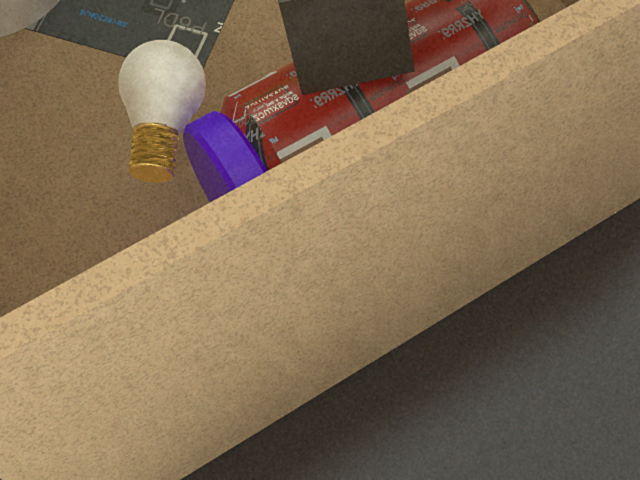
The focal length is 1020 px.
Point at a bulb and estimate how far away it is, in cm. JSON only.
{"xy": [159, 104], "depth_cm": 36.6}
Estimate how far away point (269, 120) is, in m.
0.361
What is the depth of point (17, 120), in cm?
43.7
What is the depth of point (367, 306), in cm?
33.3
